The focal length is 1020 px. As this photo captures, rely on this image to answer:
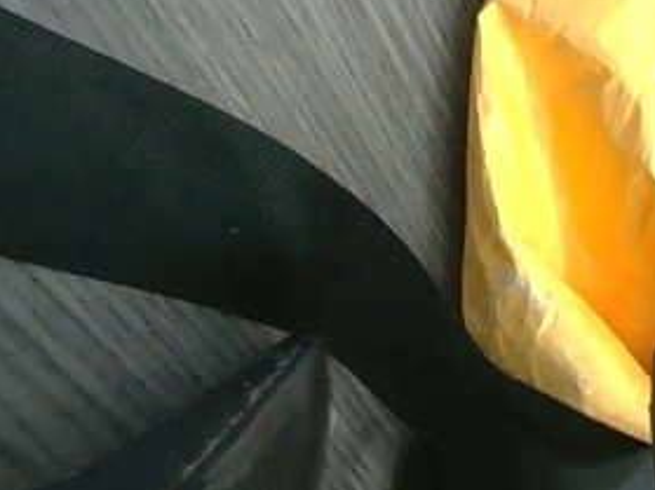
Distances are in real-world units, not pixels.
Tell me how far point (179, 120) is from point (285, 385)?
0.036m

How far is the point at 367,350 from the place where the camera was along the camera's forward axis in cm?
16.4

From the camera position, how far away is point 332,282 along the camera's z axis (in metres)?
0.156

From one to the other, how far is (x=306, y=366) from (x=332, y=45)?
50 mm

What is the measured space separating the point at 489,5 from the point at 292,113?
0.044 metres

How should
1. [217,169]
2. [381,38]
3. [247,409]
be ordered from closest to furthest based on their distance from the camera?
[247,409]
[217,169]
[381,38]

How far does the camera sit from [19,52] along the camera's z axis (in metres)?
0.118

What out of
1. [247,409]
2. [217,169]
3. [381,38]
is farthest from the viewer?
[381,38]

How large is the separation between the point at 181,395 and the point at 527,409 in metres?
0.058

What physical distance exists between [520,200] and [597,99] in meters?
0.022

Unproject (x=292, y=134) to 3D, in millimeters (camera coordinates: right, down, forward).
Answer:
(-5, -16, 151)

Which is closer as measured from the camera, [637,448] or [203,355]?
[203,355]

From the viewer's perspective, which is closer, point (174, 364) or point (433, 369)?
point (174, 364)

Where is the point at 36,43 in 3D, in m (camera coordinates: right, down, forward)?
(-0.032, -0.023, 0.120)

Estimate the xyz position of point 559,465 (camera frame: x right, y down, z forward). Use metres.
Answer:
(0.038, 0.036, 0.161)

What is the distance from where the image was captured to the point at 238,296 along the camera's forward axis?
0.473ft

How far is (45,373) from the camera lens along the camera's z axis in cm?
12.4

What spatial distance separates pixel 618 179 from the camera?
16.7 centimetres

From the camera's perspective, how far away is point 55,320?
0.124 metres

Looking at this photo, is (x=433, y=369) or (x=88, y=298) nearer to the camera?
(x=88, y=298)

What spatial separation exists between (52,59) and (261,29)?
0.033m

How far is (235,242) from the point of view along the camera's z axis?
0.142m

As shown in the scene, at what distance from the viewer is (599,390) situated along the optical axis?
0.168 m
